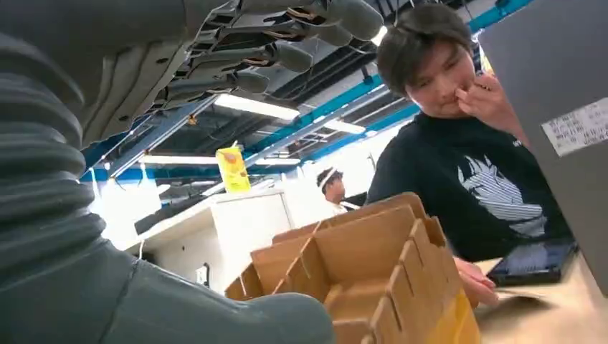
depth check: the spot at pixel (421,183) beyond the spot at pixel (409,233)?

yes

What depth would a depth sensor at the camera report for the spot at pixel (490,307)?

approx. 31.5 cm

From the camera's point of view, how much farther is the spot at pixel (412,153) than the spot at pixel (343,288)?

approx. 43.7 cm

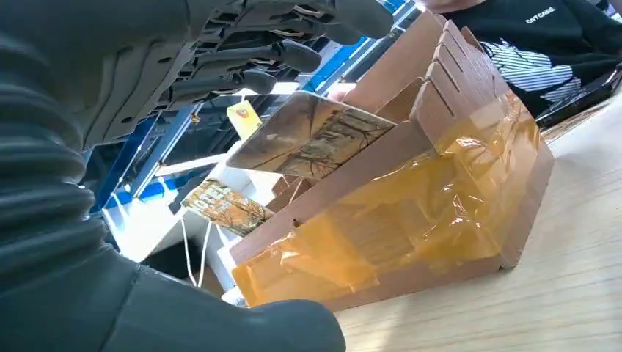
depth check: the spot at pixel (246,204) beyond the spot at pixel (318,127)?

yes

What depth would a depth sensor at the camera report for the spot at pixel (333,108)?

approx. 11.4 cm

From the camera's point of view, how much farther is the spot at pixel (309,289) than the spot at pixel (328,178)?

approx. 3.3 cm

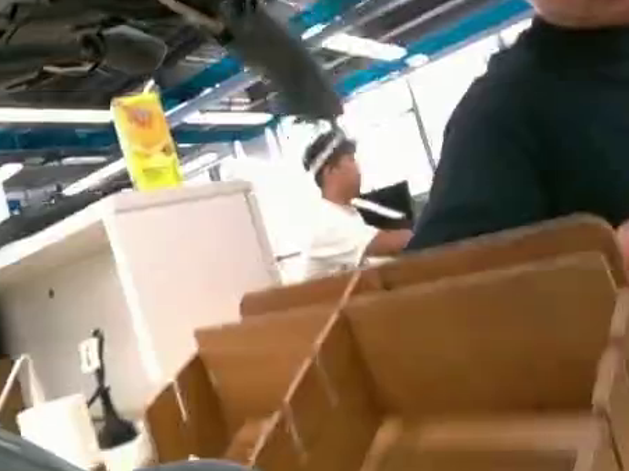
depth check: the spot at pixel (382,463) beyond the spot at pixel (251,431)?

no

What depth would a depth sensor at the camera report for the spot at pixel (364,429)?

approx. 23.3 cm

